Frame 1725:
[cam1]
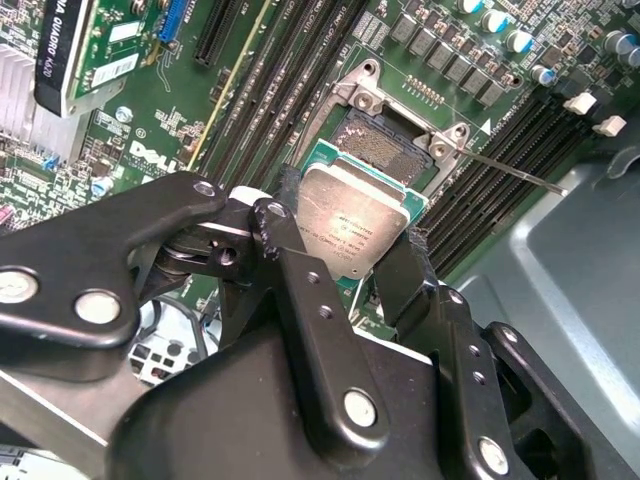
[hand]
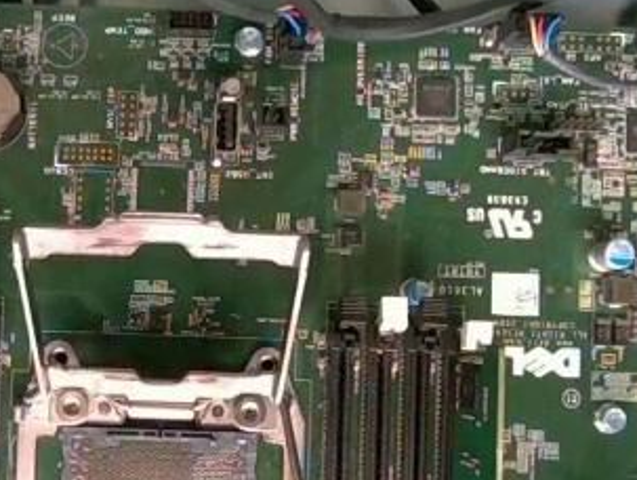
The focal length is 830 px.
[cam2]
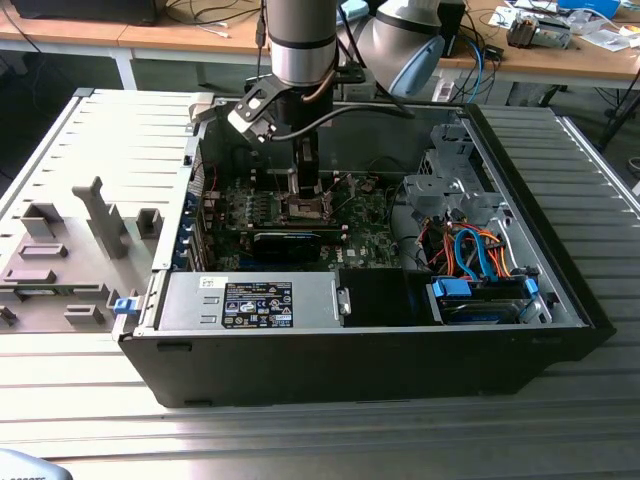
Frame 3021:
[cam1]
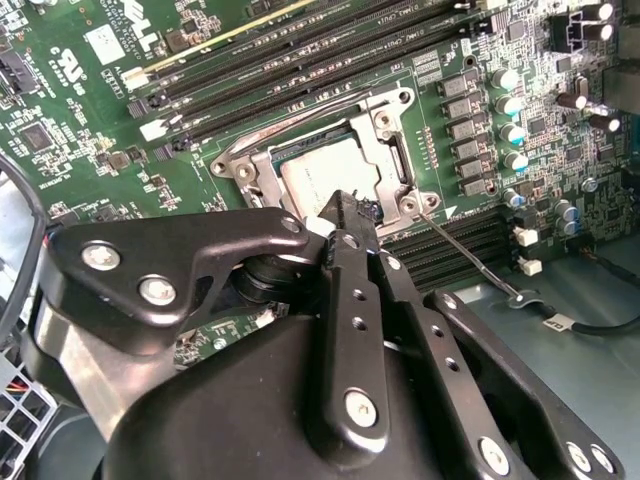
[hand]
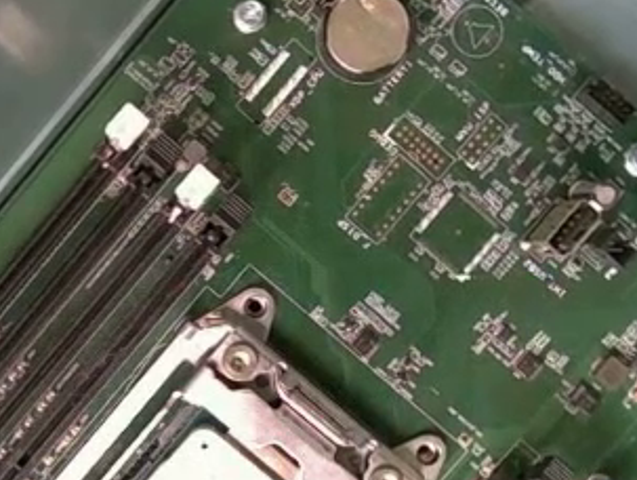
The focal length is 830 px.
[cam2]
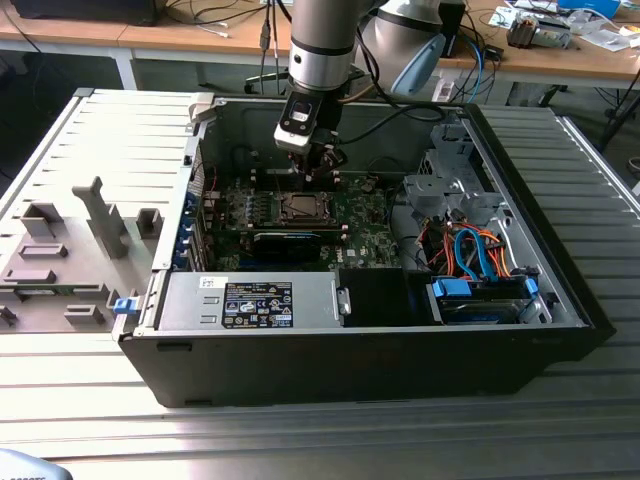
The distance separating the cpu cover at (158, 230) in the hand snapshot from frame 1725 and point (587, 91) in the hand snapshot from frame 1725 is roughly 0.125 m.
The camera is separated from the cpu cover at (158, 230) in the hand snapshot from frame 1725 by 0.220 m.
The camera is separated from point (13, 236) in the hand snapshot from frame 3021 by 0.194 m.
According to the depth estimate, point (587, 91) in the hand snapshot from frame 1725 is 0.245 m from the camera.
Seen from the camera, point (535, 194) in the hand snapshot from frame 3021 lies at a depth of 0.214 m.
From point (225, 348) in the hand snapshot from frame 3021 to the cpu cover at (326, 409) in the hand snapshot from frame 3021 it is 0.028 m.
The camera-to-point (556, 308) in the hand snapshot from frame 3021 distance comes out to 0.214 m.
